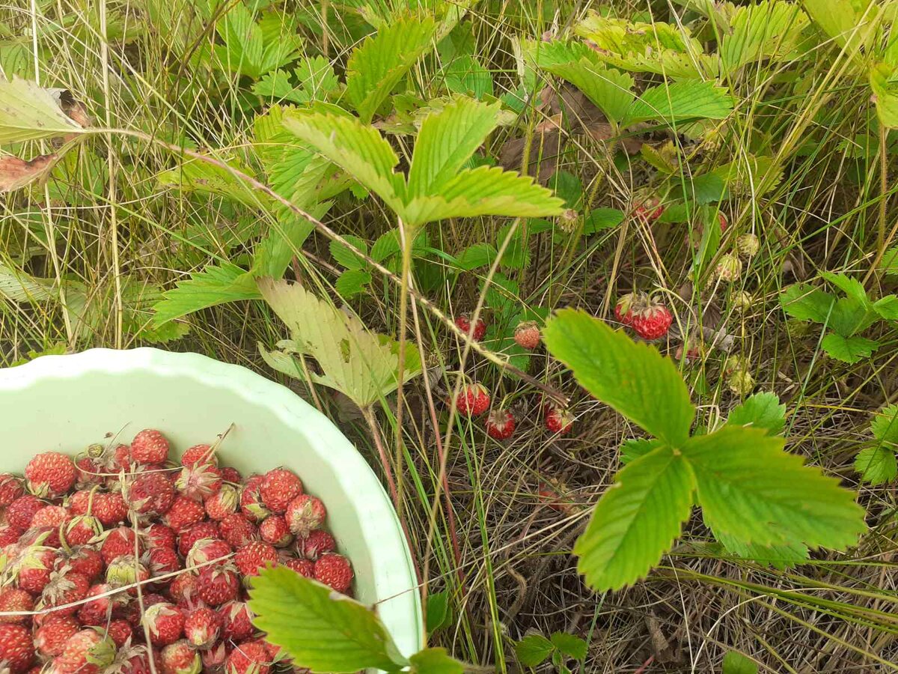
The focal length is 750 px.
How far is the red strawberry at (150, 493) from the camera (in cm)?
29.0
